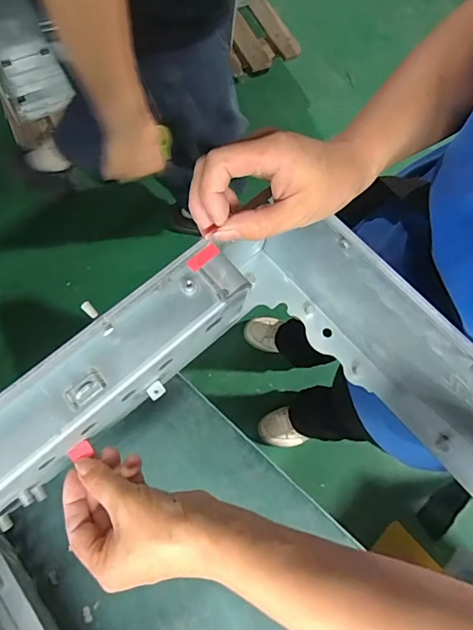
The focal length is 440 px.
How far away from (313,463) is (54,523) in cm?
82.1

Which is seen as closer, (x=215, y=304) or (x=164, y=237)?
(x=215, y=304)

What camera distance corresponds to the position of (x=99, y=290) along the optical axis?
1251mm

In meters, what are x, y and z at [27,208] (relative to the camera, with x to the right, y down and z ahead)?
(-0.625, -0.320, 1.251)

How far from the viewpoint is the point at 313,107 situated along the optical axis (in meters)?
1.642

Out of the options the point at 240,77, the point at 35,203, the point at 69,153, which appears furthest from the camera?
the point at 240,77

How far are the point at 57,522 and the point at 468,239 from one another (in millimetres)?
418

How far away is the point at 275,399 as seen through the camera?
3.952ft

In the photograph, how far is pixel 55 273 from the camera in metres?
1.230

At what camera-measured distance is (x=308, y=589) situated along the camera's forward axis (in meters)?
0.259

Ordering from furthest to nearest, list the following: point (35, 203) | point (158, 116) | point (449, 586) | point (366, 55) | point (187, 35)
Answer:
point (366, 55)
point (35, 203)
point (158, 116)
point (187, 35)
point (449, 586)

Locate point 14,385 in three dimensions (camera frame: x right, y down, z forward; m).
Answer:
(-0.129, 0.039, 0.255)

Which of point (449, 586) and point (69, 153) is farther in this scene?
point (69, 153)

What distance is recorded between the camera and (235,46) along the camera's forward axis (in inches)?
54.88

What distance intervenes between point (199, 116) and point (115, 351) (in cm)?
49.4

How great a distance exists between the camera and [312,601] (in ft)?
0.844

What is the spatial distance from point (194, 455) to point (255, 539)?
7.29 inches

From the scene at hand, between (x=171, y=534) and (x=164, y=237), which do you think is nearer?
(x=171, y=534)

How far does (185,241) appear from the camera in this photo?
4.313 feet

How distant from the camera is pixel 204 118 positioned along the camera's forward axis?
2.187 ft

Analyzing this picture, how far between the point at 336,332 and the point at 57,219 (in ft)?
3.821

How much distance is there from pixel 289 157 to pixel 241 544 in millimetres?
223

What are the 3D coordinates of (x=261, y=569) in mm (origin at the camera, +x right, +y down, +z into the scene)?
(12, 137, 267)
